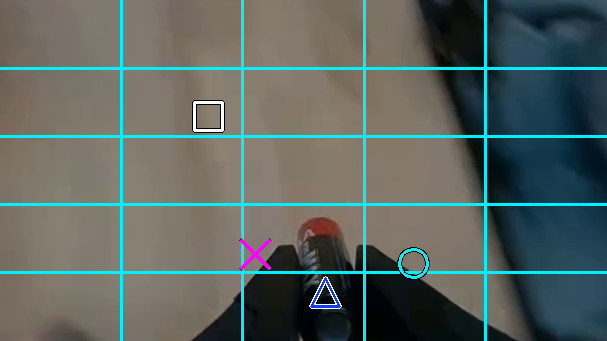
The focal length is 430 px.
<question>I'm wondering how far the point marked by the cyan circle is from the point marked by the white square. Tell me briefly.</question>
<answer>They're about 0.164 m apart.</answer>
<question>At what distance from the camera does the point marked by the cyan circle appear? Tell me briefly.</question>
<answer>Roughly 0.281 m.</answer>
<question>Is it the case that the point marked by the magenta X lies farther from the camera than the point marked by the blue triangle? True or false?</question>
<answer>True.</answer>
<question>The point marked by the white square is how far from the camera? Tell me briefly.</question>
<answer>The camera is 0.271 m from the point marked by the white square.</answer>
